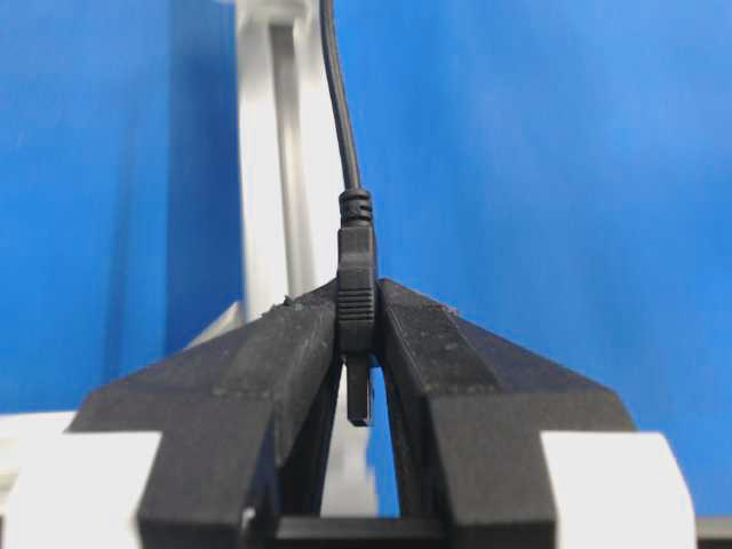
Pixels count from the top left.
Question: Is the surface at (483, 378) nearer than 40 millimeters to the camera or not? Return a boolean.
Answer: false

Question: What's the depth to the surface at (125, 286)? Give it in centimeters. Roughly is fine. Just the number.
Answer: 22

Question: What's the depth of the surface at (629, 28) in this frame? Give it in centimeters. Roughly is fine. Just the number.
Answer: 32

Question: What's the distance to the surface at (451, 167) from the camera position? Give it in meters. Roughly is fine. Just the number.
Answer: 0.26

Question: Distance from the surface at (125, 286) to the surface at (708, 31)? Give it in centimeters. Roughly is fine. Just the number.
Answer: 28

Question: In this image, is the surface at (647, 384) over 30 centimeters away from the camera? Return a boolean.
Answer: false

